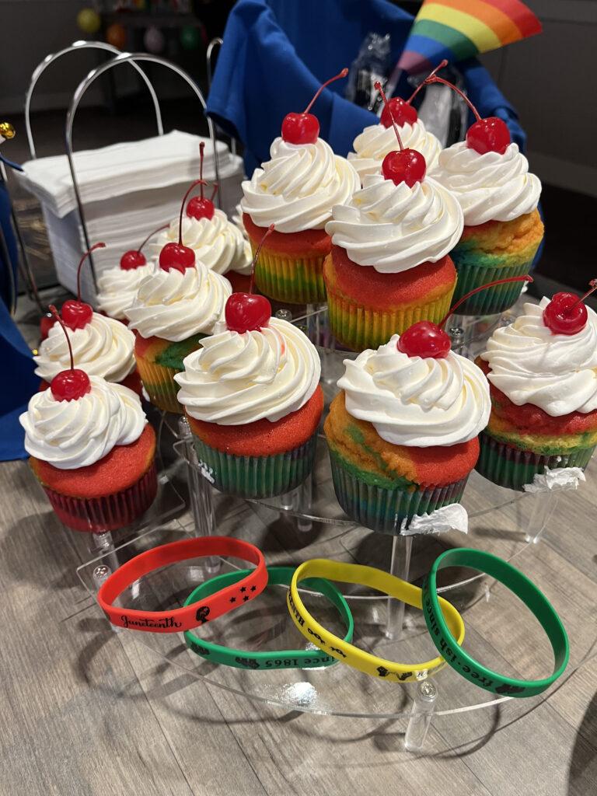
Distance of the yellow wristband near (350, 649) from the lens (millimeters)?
Roughly 395mm from the viewpoint.
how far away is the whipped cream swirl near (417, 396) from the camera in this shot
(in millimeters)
The camera is 367mm from the whipped cream swirl near (417, 396).
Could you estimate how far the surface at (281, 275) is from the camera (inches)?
Approximately 19in.
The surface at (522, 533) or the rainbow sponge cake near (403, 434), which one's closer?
Pretty sure it's the rainbow sponge cake near (403, 434).
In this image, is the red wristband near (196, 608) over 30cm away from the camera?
yes
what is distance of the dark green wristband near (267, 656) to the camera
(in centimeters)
Roughly 41cm from the viewpoint.
